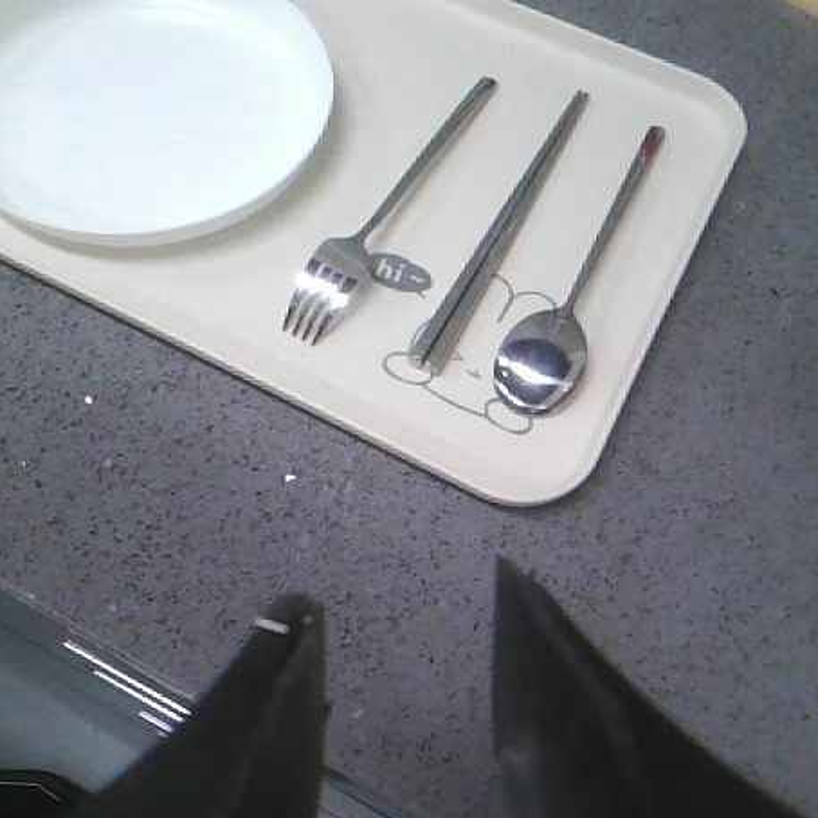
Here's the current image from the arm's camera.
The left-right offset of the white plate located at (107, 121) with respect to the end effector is 14.2 cm left.
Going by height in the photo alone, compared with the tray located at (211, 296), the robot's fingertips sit lower.
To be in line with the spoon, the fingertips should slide 5.5 cm right.
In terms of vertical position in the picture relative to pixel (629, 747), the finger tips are further up.
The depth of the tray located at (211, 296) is 38.2 cm.
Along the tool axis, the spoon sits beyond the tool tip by 25.5 cm.
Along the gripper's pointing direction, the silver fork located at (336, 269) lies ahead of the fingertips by 27.7 cm.
